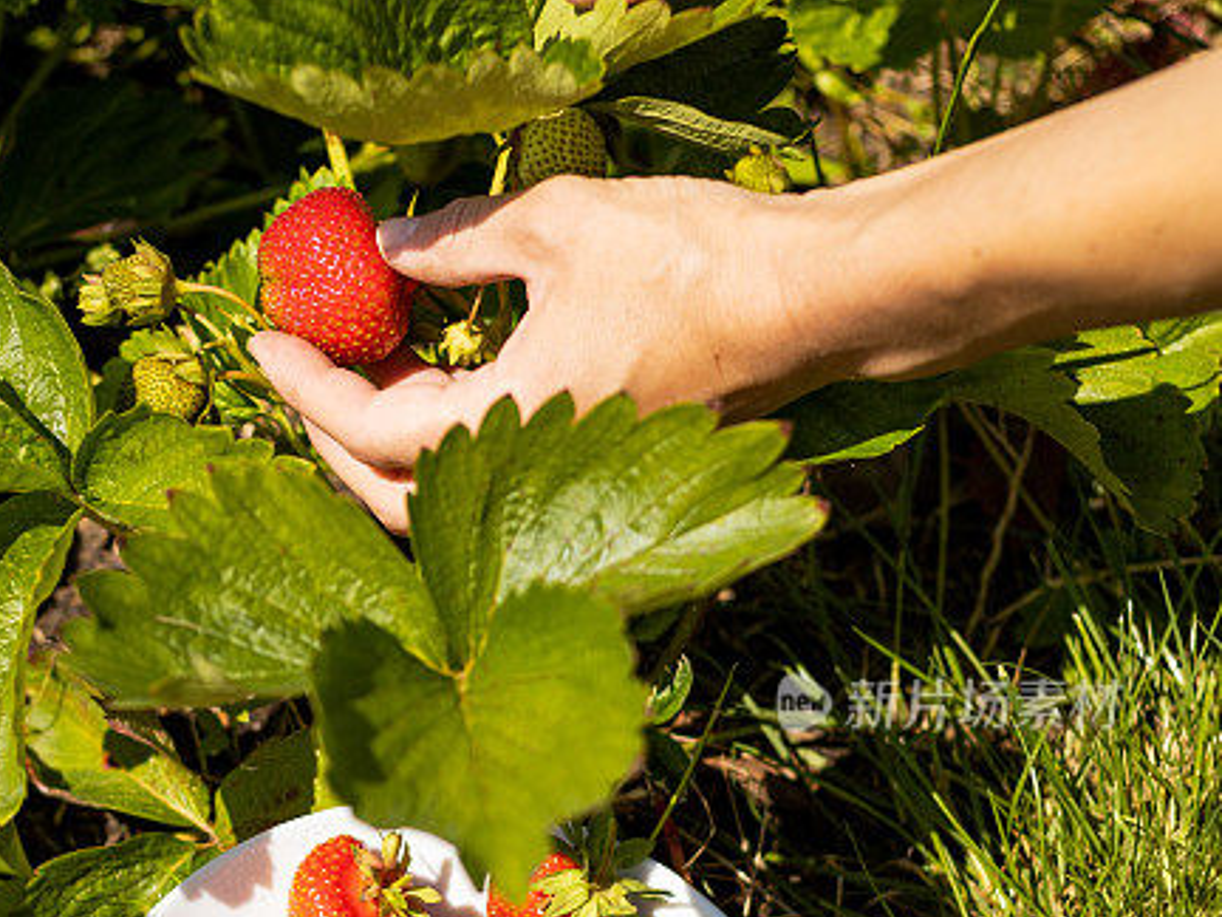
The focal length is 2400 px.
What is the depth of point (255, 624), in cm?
58.0
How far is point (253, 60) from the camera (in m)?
0.551
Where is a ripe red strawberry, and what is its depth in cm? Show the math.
Position in the image: (332, 278)
Endpoints: (289, 208), (377, 360)
Span in pixels = √((377 - 289)² + (360 - 208)²) = 176 px
Physical span ≈ 4.6 cm
Depth = focal length × physical span / span in pixels = 2400 × 4.6 / 176 = 62.7 cm
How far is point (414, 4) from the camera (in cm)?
56.2
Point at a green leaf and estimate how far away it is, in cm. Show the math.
Position in the image: (391, 35)
Endpoints: (196, 21), (598, 58)
Span in pixels = √((598 - 196)² + (58 - 21)²) = 404 px
Physical span ≈ 9.4 cm
Depth = focal length × physical span / span in pixels = 2400 × 9.4 / 404 = 55.8 cm
